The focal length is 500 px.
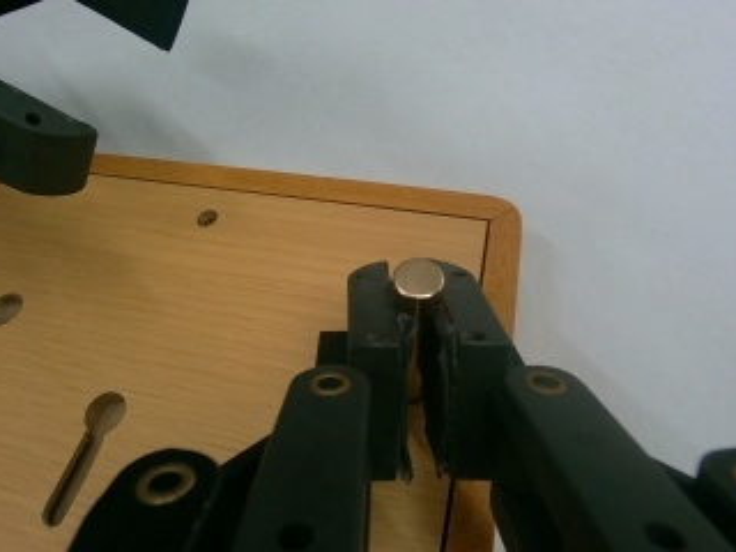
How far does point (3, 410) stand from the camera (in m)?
0.11

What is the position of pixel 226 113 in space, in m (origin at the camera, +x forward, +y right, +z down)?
(0.199, -0.057, -0.065)

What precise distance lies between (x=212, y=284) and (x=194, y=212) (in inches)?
1.04

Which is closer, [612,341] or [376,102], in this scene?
[612,341]

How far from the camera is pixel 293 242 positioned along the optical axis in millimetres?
134

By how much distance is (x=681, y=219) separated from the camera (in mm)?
155

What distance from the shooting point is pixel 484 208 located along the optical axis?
13.4cm

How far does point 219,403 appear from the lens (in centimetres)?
11.0

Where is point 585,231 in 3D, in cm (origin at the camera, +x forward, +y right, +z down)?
(15.5, 6.7, -1.4)

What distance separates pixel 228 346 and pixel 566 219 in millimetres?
109

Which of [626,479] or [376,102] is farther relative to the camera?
[376,102]

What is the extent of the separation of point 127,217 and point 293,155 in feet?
0.21

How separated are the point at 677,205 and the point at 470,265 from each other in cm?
8.2

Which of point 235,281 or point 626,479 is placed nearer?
point 626,479

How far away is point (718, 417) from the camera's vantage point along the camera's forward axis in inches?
4.78

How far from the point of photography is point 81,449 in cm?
10.8

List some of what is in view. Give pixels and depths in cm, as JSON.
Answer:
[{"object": "brass pin", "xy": [419, 277], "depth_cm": 8.6}, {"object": "wooden board", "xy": [178, 334], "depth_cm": 12.1}]

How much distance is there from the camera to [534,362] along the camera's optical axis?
0.437 ft
